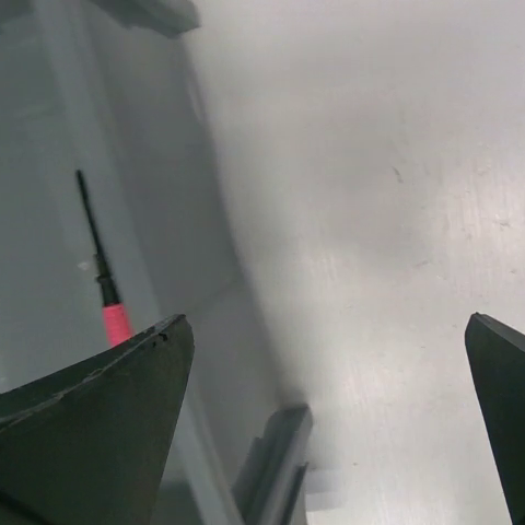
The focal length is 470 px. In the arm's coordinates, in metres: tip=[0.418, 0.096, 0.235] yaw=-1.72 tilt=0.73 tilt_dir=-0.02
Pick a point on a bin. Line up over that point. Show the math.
Bin: pixel (1, 208)
Going straight down, the gripper lands at: (364, 245)
Error right in the image ~ -0.293 m
Error up in the image ~ 0.028 m
Image right, in the arm's axes = (cos(yaw), sin(yaw)) = (cos(-1.72), sin(-1.72)) = (-0.149, -0.989)
Image up, in the arm's axes = (-sin(yaw), cos(yaw)) = (0.989, -0.149)
Move = error right * image right + error up * image up = -0.293 * (-0.149, -0.989) + 0.028 * (0.989, -0.149) = (0.071, 0.286) m
Goal = tip + move = (0.418, 0.096) + (0.071, 0.286) = (0.489, 0.382) m
Length of the move = sqrt(0.071**2 + 0.286**2) = 0.295 m
Lined up already (within 0.02 m)? 0.295 >= 0.02, so no
